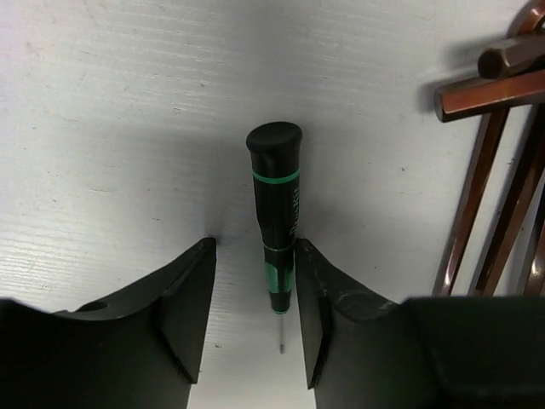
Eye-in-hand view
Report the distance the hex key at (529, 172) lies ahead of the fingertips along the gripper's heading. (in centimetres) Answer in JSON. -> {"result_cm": 0.6}
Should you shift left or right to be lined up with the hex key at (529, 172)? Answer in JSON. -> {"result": "right"}
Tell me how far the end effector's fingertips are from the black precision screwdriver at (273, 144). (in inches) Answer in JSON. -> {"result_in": 2.3}
